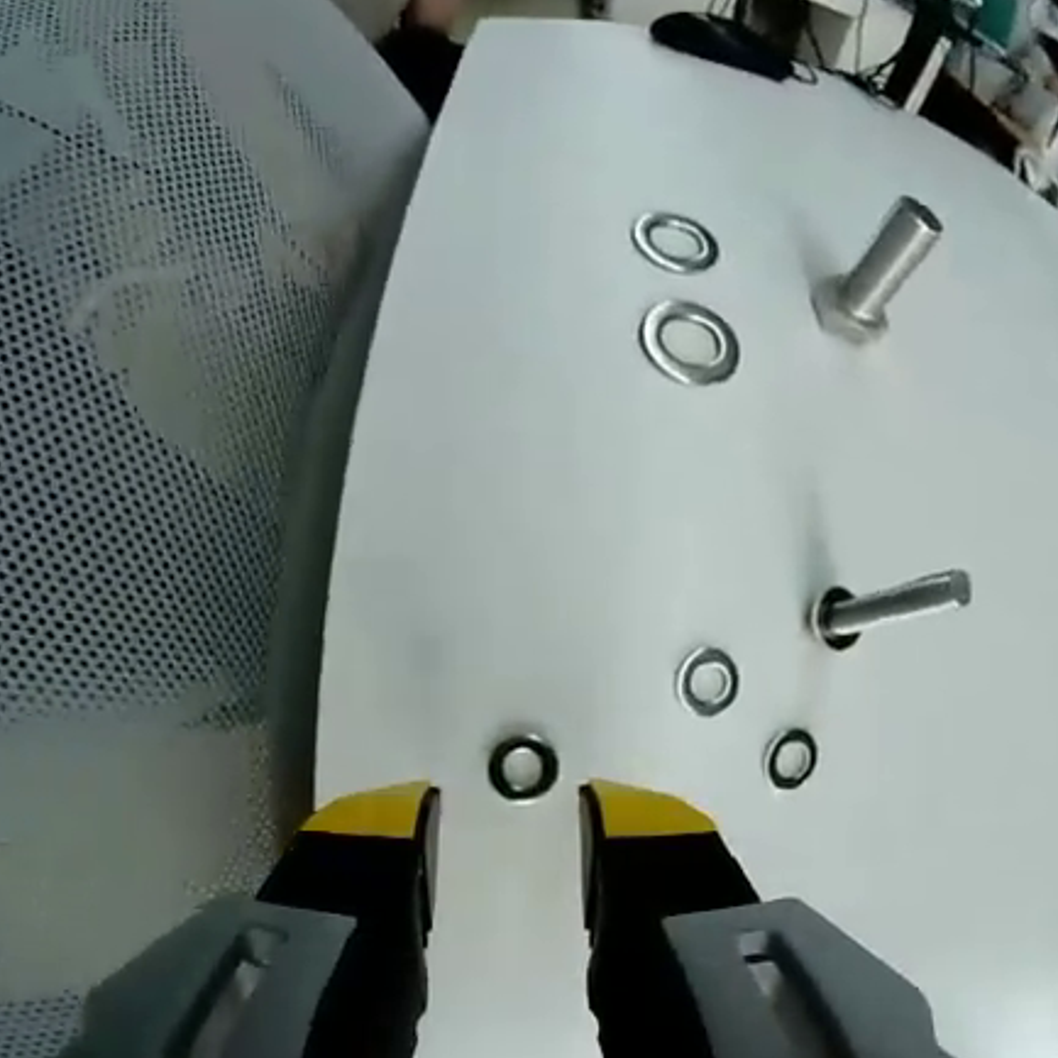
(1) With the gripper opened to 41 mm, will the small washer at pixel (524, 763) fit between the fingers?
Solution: Yes
